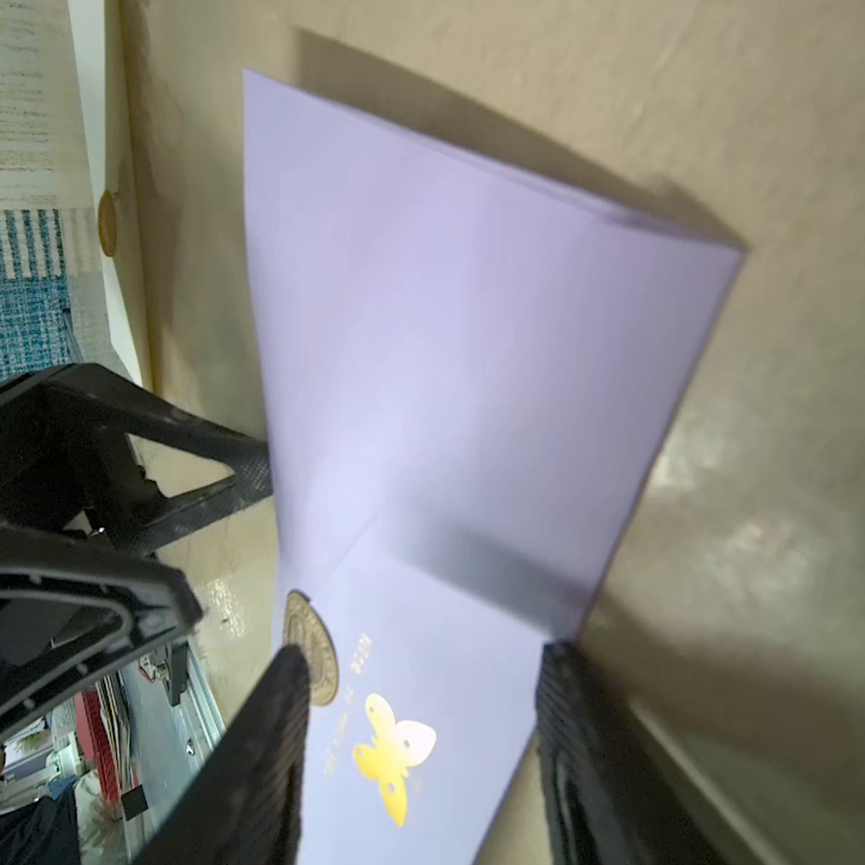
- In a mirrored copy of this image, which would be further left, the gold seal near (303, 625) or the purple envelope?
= the purple envelope
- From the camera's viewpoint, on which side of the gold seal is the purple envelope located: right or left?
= right
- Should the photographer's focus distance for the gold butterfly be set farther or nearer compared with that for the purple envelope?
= farther
